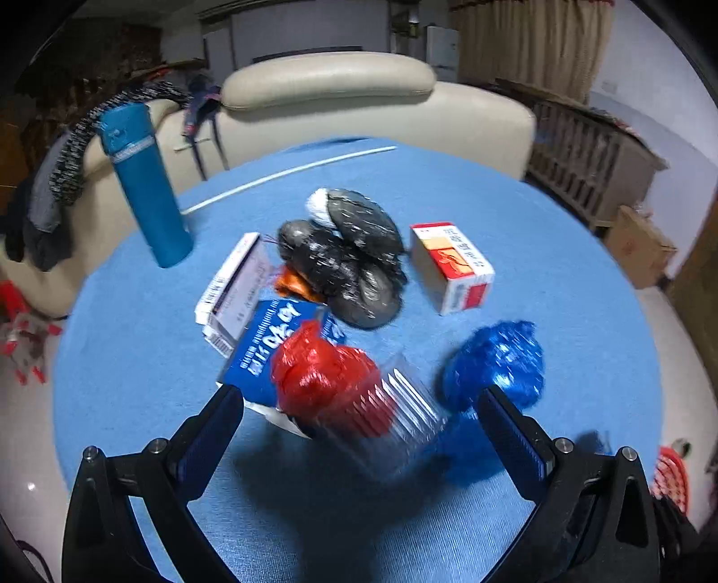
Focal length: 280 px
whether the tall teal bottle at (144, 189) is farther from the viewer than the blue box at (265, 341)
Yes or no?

Yes

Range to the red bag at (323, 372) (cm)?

Roughly 12.7 cm

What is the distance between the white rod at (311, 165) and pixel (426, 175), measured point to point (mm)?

Roughly 218 mm

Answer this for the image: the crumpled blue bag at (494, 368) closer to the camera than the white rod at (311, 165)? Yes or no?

Yes

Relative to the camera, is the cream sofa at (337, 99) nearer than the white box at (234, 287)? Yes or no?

No

